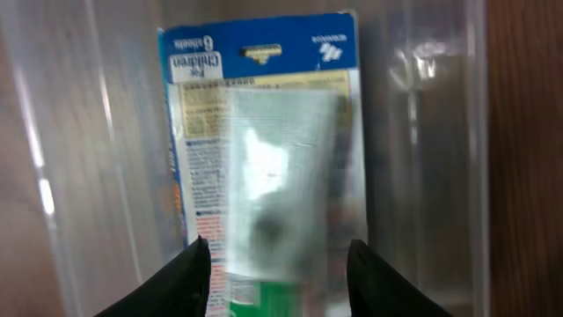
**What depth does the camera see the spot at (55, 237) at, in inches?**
7.3 inches

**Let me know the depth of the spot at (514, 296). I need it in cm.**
20.2 centimeters

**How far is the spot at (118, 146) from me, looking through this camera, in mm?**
180 millimeters

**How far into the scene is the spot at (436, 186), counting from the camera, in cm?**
19.0 centimeters

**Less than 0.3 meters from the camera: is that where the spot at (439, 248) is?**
yes

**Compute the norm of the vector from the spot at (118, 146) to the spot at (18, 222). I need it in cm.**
8.4 centimeters

